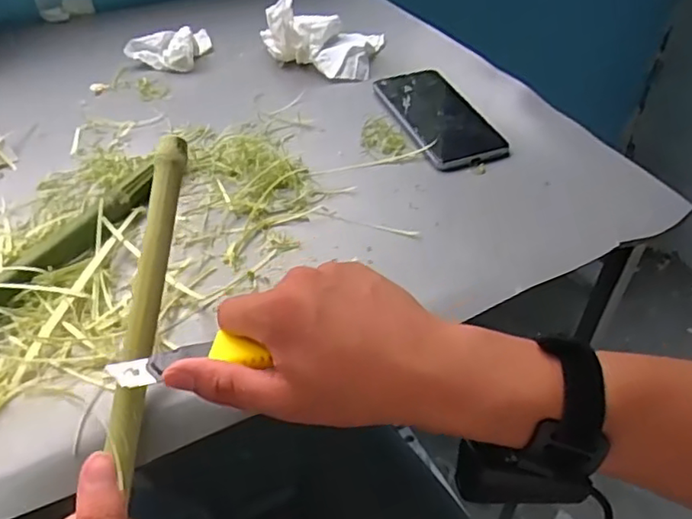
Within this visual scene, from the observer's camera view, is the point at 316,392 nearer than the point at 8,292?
Yes

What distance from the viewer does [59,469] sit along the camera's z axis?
1.083 feet

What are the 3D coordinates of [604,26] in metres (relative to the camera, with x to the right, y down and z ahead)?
(0.645, -0.581, 1.514)

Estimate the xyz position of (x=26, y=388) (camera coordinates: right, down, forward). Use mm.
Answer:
(-193, 77, 371)

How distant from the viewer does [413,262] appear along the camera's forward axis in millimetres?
450

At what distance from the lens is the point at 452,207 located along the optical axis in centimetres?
50.3

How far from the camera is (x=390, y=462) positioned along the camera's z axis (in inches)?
24.36

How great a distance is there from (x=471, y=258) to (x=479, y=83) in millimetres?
264

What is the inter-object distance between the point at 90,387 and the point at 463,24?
180.1 cm

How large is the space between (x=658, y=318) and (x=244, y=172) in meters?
1.456

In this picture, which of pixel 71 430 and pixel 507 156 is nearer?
pixel 71 430

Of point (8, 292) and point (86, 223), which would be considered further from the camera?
point (86, 223)

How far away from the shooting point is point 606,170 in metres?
0.524

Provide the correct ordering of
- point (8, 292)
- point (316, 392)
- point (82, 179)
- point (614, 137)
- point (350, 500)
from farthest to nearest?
point (614, 137) → point (350, 500) → point (82, 179) → point (8, 292) → point (316, 392)

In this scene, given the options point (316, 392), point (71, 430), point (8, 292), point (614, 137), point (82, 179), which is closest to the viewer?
point (316, 392)

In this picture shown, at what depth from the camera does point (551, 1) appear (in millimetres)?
1614

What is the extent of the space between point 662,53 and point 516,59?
44.5cm

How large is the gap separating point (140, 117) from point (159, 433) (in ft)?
1.226

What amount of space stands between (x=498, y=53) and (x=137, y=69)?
1.417 meters

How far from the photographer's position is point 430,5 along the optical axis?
1890 mm

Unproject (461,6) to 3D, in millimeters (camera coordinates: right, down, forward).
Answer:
(352, -767, 1845)

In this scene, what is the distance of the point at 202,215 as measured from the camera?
496 mm

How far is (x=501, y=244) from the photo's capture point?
1.545 feet
